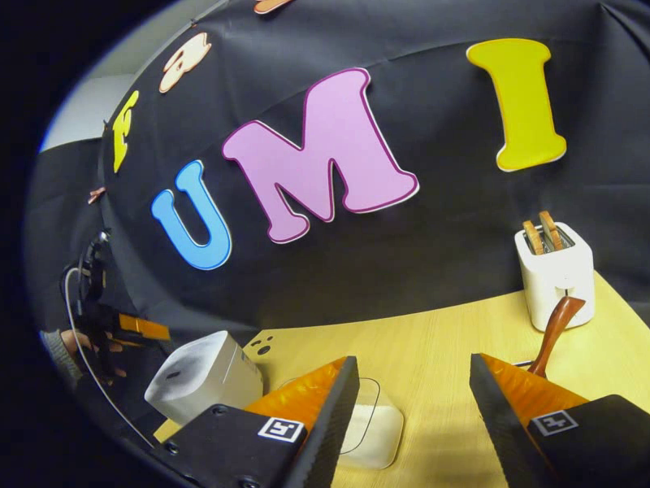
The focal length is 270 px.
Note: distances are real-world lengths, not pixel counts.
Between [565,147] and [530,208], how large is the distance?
0.172m

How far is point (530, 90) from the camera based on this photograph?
27.6cm

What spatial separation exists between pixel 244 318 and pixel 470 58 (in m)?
1.014

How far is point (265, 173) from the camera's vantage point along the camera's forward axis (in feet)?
1.693

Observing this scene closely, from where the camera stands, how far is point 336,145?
44.2 centimetres

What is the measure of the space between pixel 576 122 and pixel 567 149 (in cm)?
7.2

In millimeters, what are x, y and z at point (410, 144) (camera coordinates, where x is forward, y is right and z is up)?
(408, 139, 200)

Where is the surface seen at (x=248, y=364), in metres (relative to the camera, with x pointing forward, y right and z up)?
(0.521, -0.195, -0.300)

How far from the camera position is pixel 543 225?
0.388m

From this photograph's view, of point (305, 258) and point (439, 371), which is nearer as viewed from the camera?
point (439, 371)

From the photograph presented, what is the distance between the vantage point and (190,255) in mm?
727

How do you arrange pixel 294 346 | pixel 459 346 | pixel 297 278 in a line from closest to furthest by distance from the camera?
pixel 459 346
pixel 297 278
pixel 294 346

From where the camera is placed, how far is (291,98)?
1.417ft

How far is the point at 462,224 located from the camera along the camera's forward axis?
1.532ft

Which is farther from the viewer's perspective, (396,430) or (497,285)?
(497,285)

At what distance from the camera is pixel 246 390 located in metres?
0.446

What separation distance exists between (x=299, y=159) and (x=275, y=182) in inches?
3.08

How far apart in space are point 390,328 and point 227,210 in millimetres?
519

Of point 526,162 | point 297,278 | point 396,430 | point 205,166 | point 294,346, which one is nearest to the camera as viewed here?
point 396,430

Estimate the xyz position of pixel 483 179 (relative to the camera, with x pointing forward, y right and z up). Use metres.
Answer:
(0.404, 0.285, 0.142)

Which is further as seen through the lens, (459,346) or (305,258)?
(305,258)

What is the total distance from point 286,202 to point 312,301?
0.333m

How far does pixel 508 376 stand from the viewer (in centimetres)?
8.4
